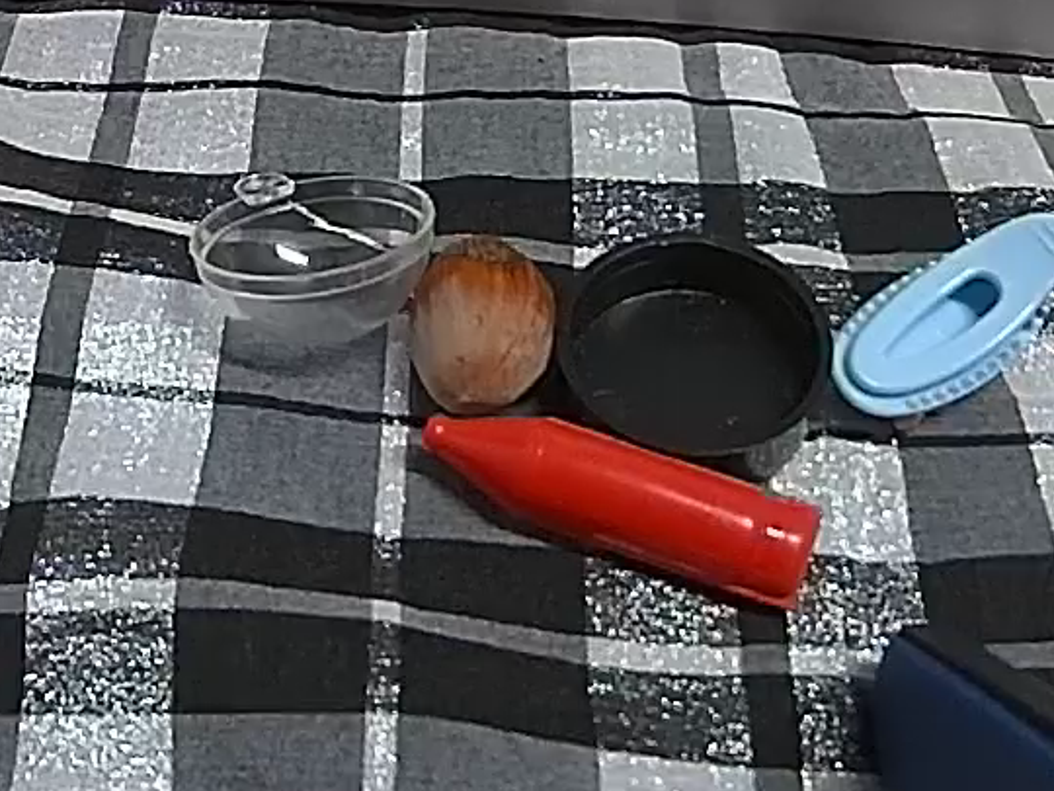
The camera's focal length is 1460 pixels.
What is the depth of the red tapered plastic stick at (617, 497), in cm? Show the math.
Real size ≈ 4.6 cm
Edges: (423, 431), (807, 563)
Size in the image = √((807 - 423)² + (563 - 431)²) = 406 px
Depth = focal length × real size / size in the image = 1460 × 4.6 / 406 = 16.5 cm
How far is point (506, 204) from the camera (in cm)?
20.4
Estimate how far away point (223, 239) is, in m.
0.193
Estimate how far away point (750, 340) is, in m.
0.180
